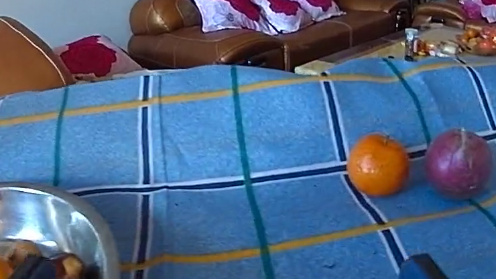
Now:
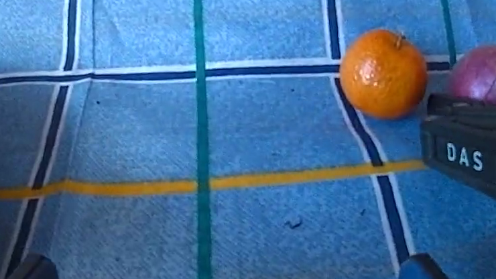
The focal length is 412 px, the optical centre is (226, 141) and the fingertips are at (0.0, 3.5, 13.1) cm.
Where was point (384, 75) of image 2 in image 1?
[377, 164]
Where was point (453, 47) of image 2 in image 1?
[428, 137]
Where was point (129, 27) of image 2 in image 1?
[190, 151]
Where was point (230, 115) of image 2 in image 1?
[274, 206]
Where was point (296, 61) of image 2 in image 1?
[315, 166]
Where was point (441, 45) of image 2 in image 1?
[419, 137]
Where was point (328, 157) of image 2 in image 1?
[347, 223]
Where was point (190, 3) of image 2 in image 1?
[234, 131]
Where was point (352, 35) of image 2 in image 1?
[353, 141]
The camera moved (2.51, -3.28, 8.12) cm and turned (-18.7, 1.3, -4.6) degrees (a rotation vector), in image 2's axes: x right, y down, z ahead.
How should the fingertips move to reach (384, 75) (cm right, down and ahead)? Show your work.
In image 1: (377, 164)
Lens distortion: too large to triangulate
Depth ≈ 18.6 cm
Right of the camera ≈ 7.6 cm
Down from the camera ≈ -3.2 cm
From the fingertips = (right, down, depth) − fingertips = (7.6, -3.2, 18.6) − (0.0, 3.5, 13.1) = (7.6, -6.7, 5.5) cm
Would the fingertips close on that exact spot? no
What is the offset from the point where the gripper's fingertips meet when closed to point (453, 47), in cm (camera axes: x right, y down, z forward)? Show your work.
In image 1: (428, 137)
Lens distortion: too large to triangulate
Depth ≈ 22.5 cm
Right of the camera ≈ 14.2 cm
Down from the camera ≈ -5.9 cm
From the fingertips = (right, down, depth) − fingertips = (14.2, -5.9, 22.5) − (0.0, 3.5, 13.1) = (14.2, -9.4, 9.4) cm
Would the fingertips close on that exact spot? no
